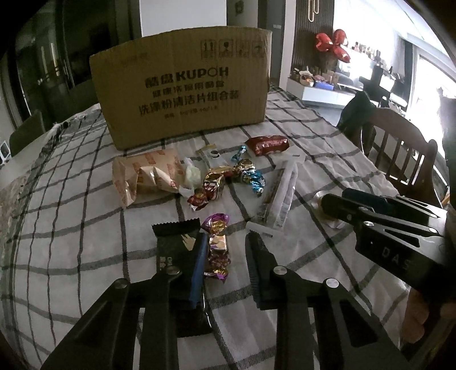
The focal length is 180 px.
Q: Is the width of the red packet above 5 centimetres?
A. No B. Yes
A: A. No
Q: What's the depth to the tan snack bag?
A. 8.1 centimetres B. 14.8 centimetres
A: B. 14.8 centimetres
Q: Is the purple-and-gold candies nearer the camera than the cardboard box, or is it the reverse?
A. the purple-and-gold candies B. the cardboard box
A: A. the purple-and-gold candies
